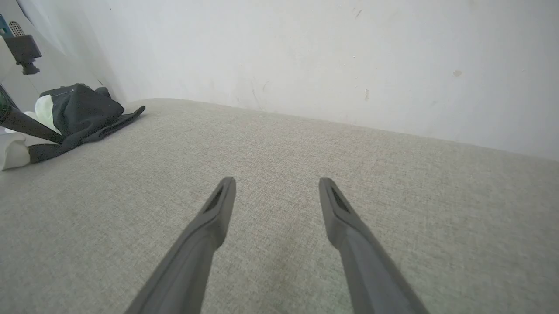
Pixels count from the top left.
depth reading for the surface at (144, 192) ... 17.5 cm
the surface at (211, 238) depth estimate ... 7.9 cm
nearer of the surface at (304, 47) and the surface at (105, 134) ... the surface at (105, 134)
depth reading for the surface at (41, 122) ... 26.3 cm
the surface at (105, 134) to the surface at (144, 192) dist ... 18.4 cm
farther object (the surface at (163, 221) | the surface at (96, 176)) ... the surface at (96, 176)
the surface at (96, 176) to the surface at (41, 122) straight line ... 15.7 cm
